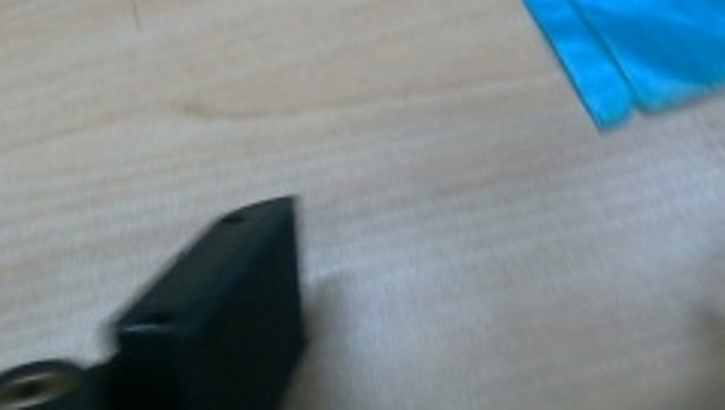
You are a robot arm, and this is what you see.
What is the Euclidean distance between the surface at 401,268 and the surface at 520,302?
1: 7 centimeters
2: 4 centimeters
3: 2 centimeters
3: 2 centimeters
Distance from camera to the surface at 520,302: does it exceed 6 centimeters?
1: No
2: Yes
2: Yes
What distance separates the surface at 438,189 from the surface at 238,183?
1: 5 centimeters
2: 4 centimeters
2: 4 centimeters
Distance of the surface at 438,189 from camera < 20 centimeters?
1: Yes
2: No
1: Yes
